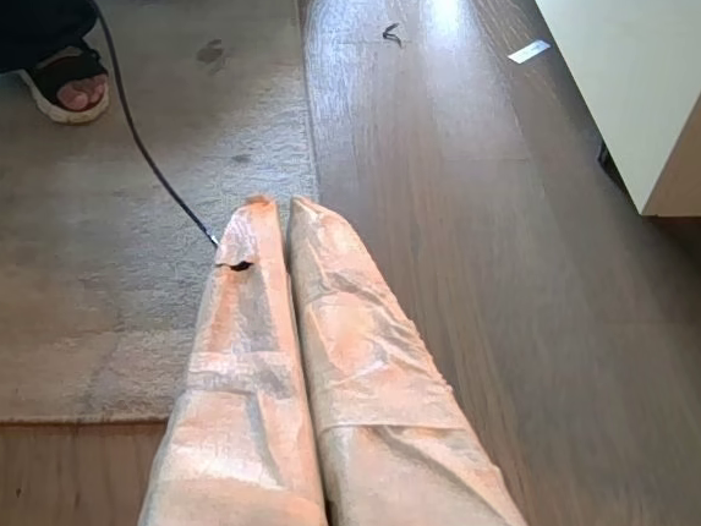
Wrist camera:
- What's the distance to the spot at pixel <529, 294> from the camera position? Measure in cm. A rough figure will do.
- About 106cm from the camera.
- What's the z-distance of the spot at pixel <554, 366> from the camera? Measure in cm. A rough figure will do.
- It's roughly 98cm from the lens.
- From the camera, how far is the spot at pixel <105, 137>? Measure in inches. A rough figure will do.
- The camera is 47in from the spot at pixel <105, 137>.
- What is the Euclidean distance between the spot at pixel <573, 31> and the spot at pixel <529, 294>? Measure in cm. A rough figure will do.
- approx 40cm
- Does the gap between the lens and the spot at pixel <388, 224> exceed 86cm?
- yes
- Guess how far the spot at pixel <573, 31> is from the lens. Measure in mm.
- Maybe 1197mm.
